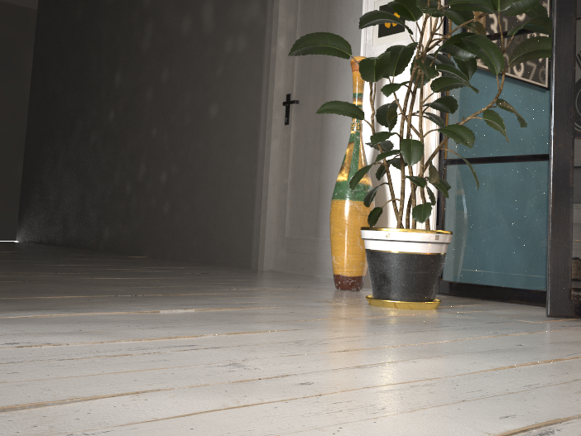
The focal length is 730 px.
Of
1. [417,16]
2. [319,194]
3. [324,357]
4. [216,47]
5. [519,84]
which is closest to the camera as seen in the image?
[324,357]

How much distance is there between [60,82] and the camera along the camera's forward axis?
25.0ft

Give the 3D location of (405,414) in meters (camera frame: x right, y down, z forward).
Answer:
(0.17, 0.29, 1.10)

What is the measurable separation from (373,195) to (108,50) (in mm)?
4492

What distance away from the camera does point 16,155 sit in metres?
8.28

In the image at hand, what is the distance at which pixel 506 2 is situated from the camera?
2.78m

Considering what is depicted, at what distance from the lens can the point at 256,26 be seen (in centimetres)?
498

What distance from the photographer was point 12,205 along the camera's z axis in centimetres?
827

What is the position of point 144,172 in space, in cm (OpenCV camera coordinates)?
(-120, -38, 609)

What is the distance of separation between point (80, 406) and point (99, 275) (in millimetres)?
2687

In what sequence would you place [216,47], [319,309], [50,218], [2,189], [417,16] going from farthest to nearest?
[2,189] > [50,218] > [216,47] > [417,16] > [319,309]

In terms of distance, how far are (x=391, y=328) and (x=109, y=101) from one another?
5.13 m

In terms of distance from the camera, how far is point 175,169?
5697 mm

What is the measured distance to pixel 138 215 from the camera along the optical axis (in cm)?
612

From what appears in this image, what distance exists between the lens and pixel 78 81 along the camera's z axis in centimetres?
728

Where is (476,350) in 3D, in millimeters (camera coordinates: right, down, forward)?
(452, 321, 1787)

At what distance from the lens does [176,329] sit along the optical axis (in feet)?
6.23

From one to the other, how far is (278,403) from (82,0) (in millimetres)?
6985

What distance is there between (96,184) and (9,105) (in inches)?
85.2

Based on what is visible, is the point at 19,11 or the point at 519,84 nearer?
the point at 519,84

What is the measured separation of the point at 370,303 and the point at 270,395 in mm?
1642

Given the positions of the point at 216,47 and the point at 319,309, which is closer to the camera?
the point at 319,309

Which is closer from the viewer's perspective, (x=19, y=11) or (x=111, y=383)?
(x=111, y=383)
